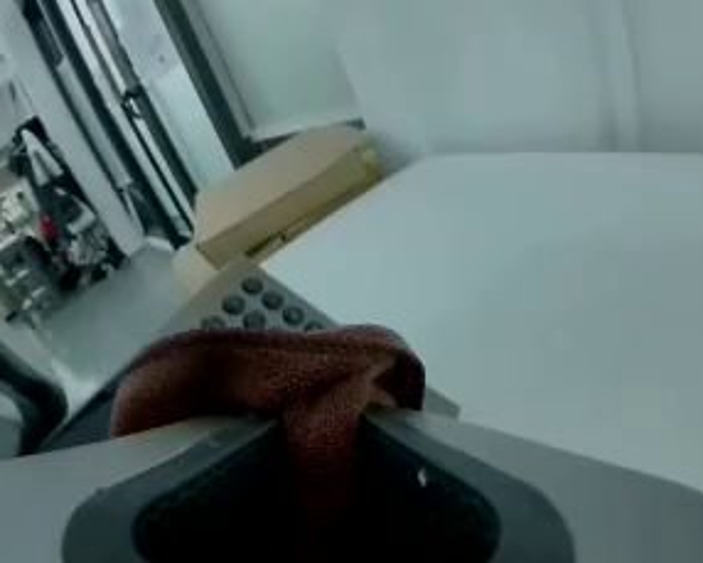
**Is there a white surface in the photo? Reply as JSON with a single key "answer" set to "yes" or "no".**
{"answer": "yes"}

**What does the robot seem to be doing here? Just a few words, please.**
Gripping and moving a cloth

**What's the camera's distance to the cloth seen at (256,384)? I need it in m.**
0.10 m

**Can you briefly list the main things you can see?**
Brown cloth, gripper jaws, white table, cardboard-coloured box, grey object with round dark spots

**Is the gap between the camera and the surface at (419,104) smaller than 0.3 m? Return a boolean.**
False

